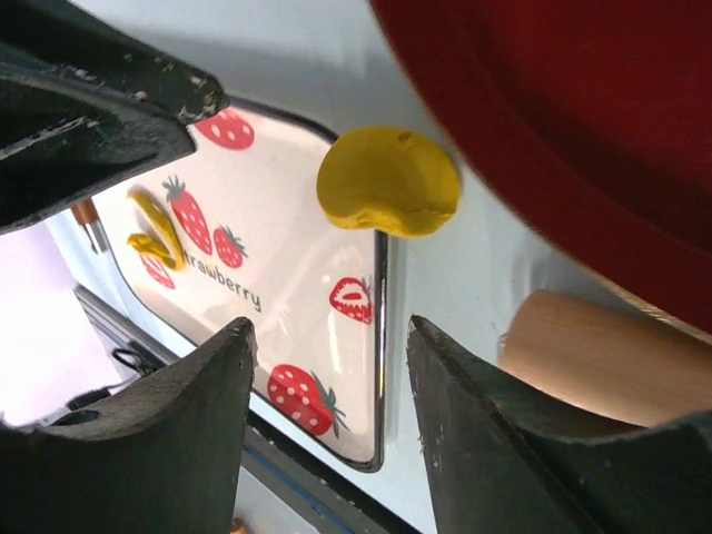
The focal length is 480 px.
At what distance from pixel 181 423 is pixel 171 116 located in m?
0.107

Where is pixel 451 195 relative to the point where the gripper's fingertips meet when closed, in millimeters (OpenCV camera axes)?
(45, -46, 42)

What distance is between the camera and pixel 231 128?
0.269 m

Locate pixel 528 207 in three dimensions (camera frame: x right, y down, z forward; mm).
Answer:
(53, -18, 151)

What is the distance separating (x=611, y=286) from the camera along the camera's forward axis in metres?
0.143

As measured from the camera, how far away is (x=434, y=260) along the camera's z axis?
22.2 centimetres

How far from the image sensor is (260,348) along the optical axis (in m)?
0.396

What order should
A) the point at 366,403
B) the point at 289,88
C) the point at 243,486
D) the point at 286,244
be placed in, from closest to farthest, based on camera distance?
the point at 289,88 < the point at 286,244 < the point at 366,403 < the point at 243,486

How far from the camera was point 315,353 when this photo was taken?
0.336 metres

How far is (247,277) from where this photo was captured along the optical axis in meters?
0.348

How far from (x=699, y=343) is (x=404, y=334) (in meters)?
0.139

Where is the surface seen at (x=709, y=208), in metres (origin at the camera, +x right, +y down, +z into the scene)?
(0.098, -0.016, 0.138)

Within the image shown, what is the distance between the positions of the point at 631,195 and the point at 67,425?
15.6 cm

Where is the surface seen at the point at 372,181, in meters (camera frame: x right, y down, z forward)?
(0.006, -0.033, 0.186)

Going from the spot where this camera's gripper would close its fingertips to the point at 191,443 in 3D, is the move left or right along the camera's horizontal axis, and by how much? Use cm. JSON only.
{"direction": "left", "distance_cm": 2.0}

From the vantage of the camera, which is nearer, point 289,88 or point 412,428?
point 289,88

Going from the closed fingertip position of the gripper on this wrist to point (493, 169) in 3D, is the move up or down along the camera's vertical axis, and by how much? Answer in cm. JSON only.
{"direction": "up", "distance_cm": 4.8}

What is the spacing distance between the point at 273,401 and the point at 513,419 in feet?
1.181

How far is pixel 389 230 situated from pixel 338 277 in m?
0.087

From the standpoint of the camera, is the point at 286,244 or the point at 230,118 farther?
the point at 286,244

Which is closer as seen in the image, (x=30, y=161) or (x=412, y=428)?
(x=30, y=161)

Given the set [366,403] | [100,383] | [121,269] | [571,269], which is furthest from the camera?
[100,383]

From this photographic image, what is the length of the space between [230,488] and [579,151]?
0.139 metres

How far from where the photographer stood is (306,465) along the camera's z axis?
47.4cm

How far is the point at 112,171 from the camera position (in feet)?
0.528

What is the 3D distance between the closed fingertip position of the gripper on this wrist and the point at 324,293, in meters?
0.142

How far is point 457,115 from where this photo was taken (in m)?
0.154
